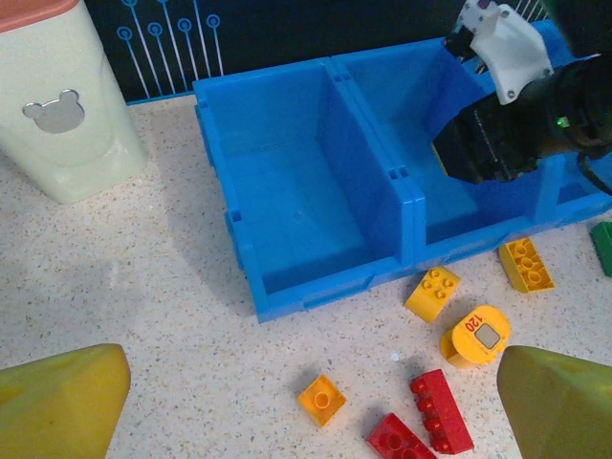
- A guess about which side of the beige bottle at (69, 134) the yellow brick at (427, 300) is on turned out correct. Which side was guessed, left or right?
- right
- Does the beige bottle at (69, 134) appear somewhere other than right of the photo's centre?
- yes
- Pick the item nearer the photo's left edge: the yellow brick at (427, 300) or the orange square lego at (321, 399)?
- the orange square lego
